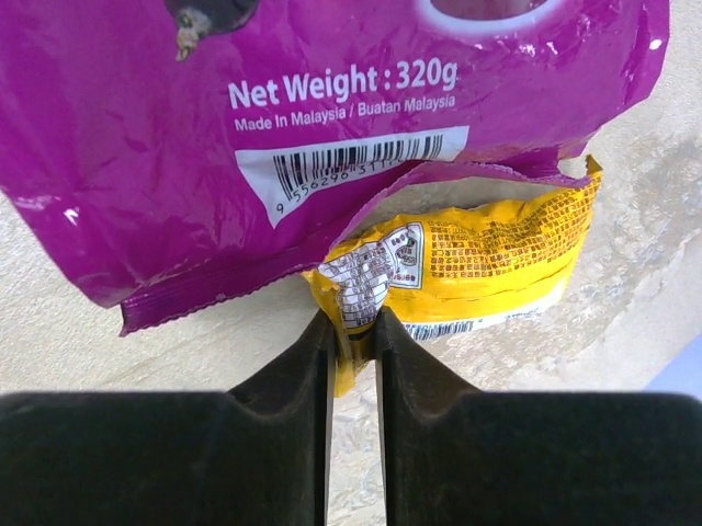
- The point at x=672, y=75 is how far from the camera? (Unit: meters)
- Roughly 0.172 m.
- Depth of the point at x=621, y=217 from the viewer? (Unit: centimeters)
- Roughly 20.5 cm.
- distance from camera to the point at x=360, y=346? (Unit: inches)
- Roughly 5.4 in.
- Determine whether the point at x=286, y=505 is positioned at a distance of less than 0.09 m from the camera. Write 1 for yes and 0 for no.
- 1
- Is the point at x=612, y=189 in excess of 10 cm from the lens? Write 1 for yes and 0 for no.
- 1
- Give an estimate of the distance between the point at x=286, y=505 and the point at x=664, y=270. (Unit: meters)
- Roughly 0.263 m.
